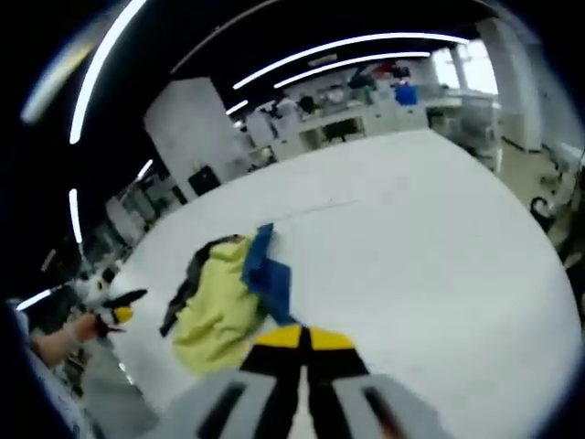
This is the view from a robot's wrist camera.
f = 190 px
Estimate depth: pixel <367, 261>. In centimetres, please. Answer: about 30.7cm
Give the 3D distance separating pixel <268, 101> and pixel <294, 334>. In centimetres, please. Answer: about 581.8cm
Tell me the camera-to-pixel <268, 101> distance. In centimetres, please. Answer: about 434.3cm
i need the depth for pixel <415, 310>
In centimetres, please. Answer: about 20.9cm
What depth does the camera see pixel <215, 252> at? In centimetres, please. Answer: about 48.7cm
